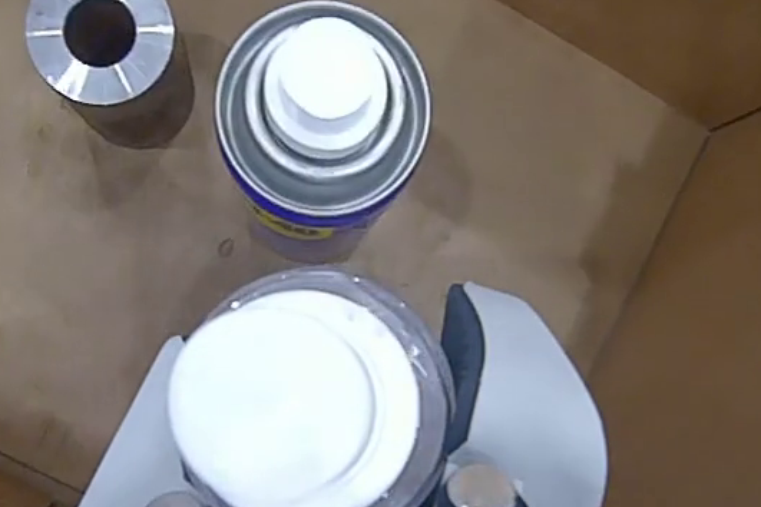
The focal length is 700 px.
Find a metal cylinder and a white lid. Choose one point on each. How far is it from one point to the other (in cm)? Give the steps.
Metal cylinder: pixel (103, 49), depth: about 19.2 cm
White lid: pixel (297, 417), depth: about 8.0 cm
Offset across the image: about 10.4 cm
Depth offset = 19.2 - 8.0 = 11.2 cm
Distance = sqrt(offset across the image^2 + depth offset^2) = sqrt(10.4^2 + 11.2^2) = 15.3 cm
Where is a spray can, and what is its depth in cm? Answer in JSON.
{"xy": [324, 129], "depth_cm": 12.5}
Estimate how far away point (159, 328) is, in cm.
23.4
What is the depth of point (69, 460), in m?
0.23
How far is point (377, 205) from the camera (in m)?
0.15
